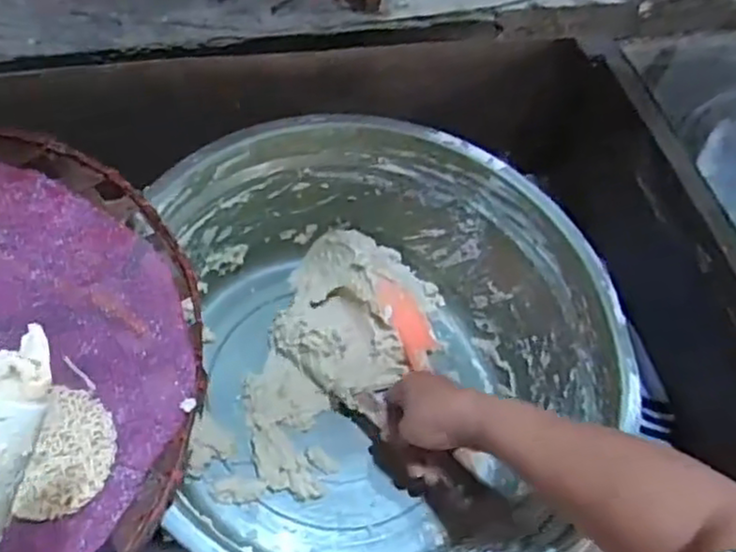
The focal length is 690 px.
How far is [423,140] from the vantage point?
64.6 centimetres

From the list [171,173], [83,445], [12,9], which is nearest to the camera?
[83,445]

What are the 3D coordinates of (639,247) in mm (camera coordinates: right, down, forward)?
(259, -26, 723)

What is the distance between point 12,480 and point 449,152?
0.500 metres

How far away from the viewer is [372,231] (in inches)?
29.39

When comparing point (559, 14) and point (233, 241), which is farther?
point (559, 14)

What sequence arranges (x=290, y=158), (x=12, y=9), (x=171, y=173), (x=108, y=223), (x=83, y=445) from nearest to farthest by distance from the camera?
(x=83, y=445)
(x=108, y=223)
(x=171, y=173)
(x=290, y=158)
(x=12, y=9)

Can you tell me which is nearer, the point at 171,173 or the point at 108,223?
the point at 108,223

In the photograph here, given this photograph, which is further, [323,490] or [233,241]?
[233,241]

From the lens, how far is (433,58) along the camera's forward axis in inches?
29.05

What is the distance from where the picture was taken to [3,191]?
486 millimetres

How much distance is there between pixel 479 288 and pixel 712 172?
0.333 metres

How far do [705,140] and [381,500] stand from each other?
567 millimetres

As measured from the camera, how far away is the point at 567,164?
80.0cm

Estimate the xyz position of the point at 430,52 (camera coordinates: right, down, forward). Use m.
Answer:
(0.060, -0.228, 0.733)

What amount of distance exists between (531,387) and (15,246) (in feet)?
1.511

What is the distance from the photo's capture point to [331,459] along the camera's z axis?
2.098ft

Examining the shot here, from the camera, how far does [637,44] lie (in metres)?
0.936

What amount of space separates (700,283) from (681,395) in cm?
13.1

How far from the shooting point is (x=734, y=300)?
61.2 centimetres

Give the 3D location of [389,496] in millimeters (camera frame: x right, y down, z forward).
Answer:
(17, 203, 640)

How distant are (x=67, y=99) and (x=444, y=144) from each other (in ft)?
1.194

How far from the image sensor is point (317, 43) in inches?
31.00
